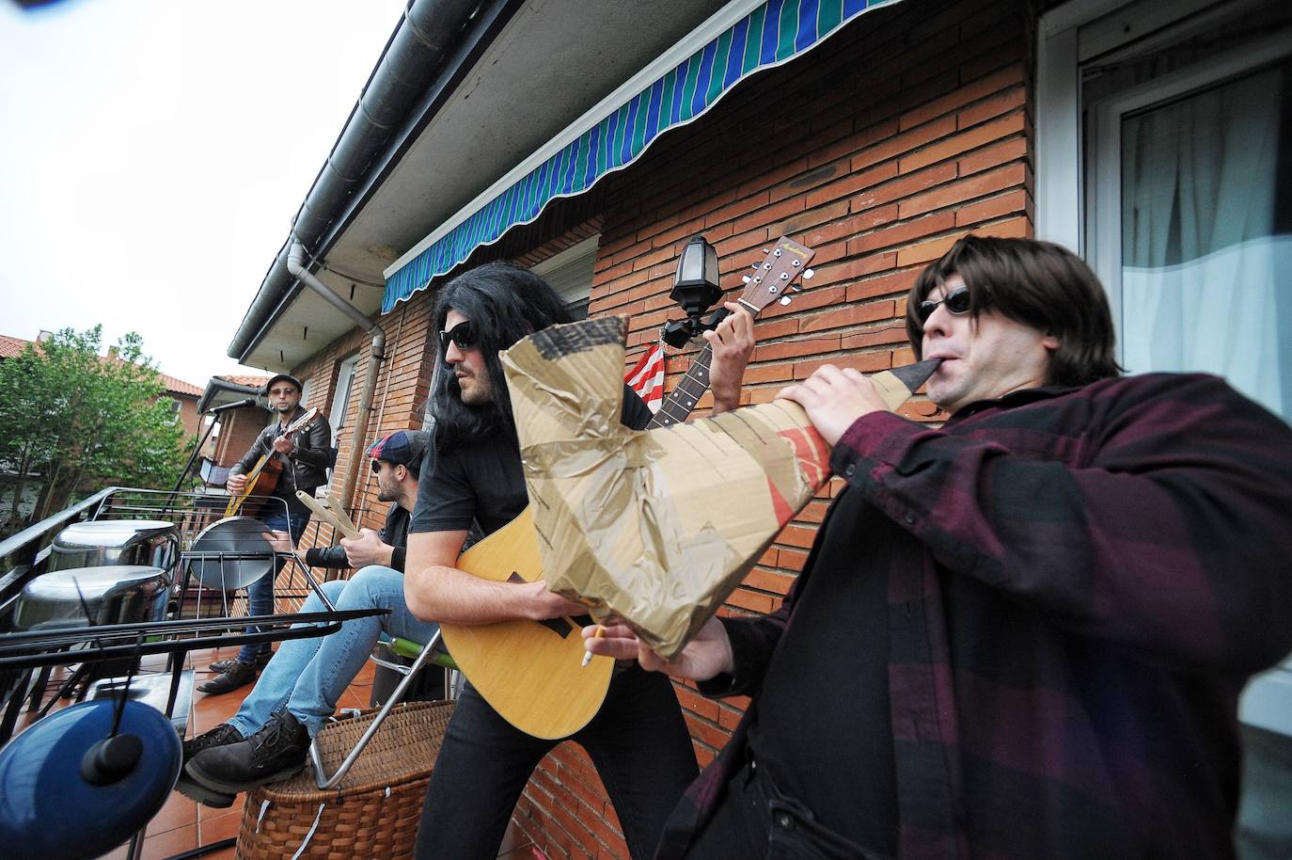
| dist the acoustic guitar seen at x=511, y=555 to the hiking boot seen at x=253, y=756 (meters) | 0.65 |
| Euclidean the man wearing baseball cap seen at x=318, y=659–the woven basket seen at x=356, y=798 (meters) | 0.29 |
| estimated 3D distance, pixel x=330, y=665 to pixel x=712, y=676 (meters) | 0.95 |
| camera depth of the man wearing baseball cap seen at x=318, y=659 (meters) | 1.35 |
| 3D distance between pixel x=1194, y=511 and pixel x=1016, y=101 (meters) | 1.00 |
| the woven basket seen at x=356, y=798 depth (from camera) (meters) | 1.30 |
